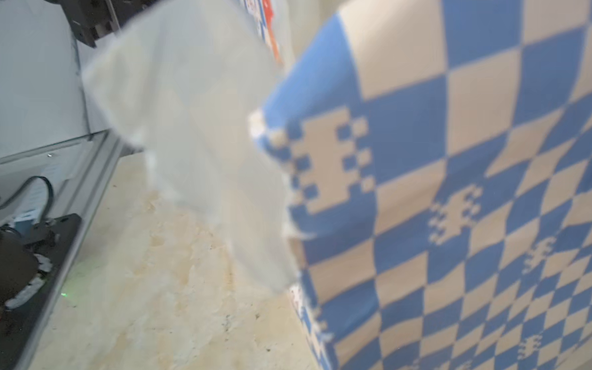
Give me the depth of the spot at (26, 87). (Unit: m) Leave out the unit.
0.600
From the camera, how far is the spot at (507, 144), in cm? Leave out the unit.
5.8
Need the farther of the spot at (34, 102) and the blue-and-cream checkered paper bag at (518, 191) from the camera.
spot at (34, 102)
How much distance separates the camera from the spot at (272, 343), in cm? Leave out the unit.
30.2
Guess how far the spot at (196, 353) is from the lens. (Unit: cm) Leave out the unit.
32.0
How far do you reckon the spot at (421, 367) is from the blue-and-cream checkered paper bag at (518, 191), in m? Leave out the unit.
0.063
